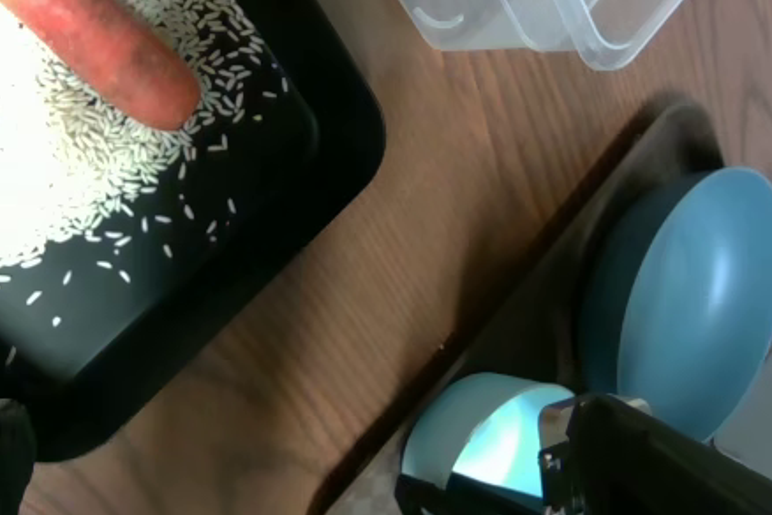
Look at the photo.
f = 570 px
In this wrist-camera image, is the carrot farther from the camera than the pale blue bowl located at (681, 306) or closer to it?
closer
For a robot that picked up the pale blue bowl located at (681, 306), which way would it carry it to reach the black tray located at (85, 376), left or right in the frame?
left
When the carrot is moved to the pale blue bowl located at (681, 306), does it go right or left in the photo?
right
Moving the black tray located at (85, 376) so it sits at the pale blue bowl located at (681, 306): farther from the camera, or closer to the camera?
farther
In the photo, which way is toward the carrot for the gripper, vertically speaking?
up
